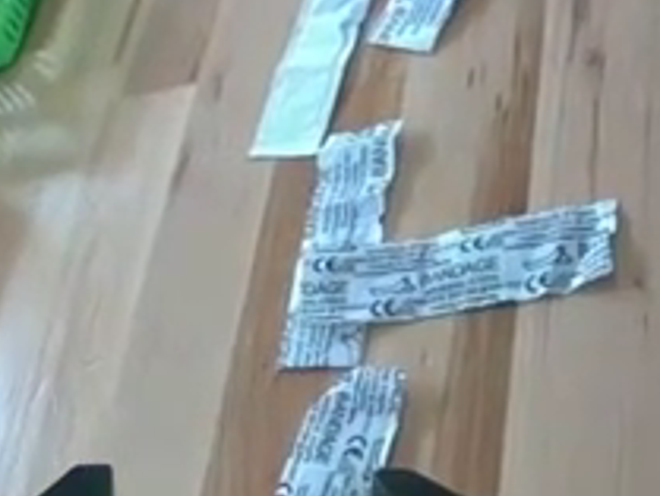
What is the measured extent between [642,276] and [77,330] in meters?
0.187

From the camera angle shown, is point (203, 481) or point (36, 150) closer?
point (203, 481)

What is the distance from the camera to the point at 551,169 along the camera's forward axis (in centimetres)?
31.4

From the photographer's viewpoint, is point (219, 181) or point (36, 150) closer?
point (219, 181)

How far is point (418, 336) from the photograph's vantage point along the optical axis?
0.982 feet

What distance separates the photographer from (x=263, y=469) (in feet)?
0.967

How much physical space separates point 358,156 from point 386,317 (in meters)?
0.063

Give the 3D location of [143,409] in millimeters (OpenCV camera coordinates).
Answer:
(-61, 52, 326)

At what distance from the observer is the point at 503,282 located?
0.973 ft

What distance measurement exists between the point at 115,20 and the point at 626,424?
293mm

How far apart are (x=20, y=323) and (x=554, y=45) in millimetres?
207

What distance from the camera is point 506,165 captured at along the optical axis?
321 mm

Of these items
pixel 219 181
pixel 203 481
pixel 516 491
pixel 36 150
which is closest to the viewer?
pixel 516 491

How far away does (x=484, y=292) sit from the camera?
0.297 meters

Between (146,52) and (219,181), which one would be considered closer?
(219,181)

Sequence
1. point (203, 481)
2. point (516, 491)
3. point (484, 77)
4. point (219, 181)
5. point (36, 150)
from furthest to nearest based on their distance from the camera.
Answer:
point (36, 150), point (219, 181), point (484, 77), point (203, 481), point (516, 491)

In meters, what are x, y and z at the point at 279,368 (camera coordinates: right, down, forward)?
(-0.016, 0.037, 0.313)

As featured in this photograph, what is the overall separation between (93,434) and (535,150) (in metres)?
0.164

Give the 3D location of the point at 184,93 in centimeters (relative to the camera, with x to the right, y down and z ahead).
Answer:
(-5.8, -6.1, 40.6)

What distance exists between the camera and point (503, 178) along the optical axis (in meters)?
0.318

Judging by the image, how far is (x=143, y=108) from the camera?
41.1cm

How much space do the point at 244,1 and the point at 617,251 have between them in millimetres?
198

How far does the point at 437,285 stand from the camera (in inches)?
11.98
